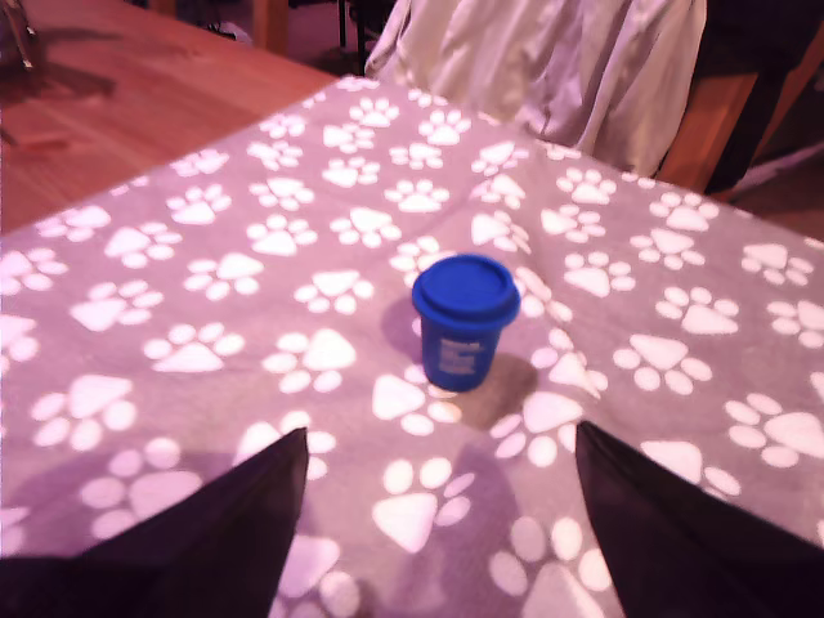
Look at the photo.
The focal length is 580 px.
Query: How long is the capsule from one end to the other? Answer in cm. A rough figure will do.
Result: About 5 centimetres.
